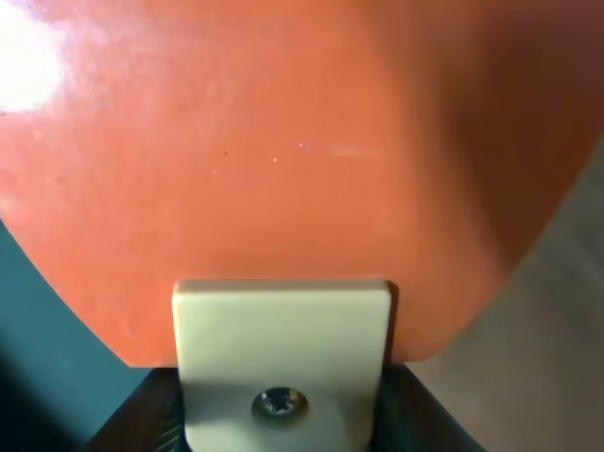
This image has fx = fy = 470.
Quick sanity check: pixel (x=565, y=324) more than 77 cm out from the camera? Yes or no?
No
Depth of pixel (x=290, y=191) from the viewer? No need to be exact.
7 cm
the depth at pixel (x=526, y=137)? No need to be exact.
7 cm
